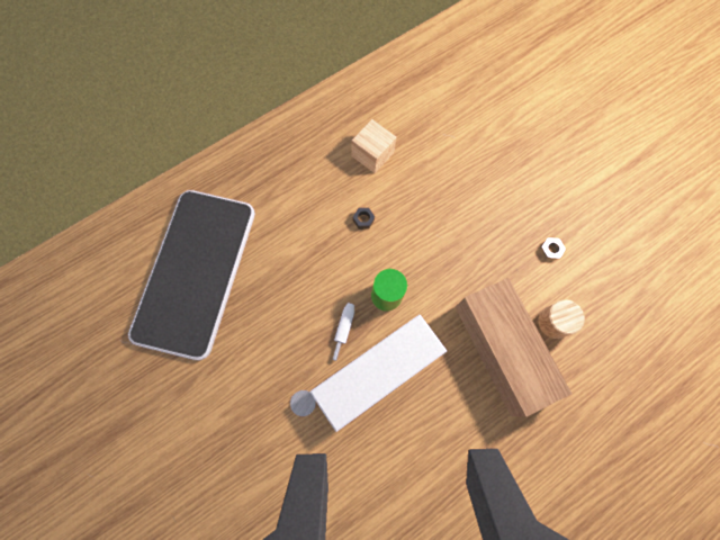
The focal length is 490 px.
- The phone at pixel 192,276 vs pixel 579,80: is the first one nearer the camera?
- yes
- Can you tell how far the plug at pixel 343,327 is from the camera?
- The plug at pixel 343,327 sits about 45.9 centimeters away.
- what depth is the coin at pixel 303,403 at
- About 44.8 centimeters.
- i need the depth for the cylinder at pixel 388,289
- 43.7 centimeters.
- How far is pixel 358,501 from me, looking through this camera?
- Approximately 42.8 centimeters.
